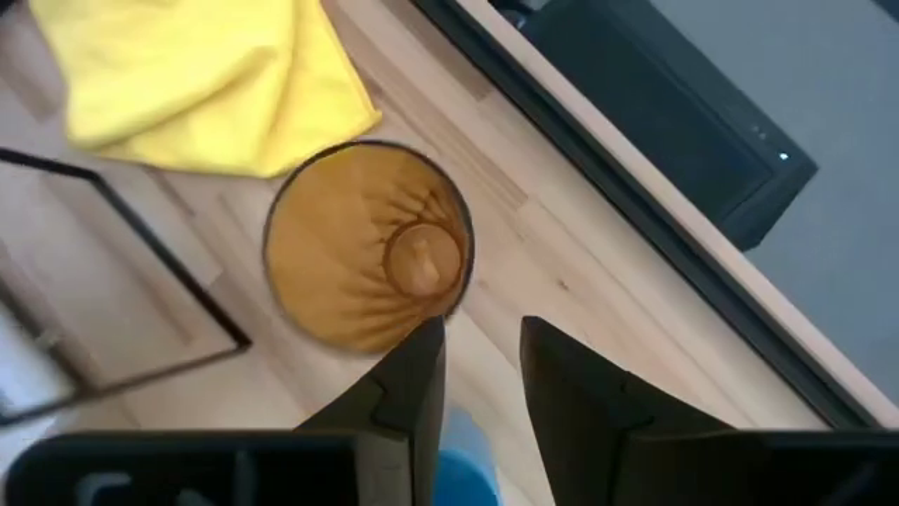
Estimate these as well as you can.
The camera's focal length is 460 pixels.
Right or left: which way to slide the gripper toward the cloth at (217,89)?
left
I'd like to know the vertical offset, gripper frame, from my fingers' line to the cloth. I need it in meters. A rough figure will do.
up: 0.05 m
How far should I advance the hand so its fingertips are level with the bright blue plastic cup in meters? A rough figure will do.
0.09 m
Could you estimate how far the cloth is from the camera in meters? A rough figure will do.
0.35 m
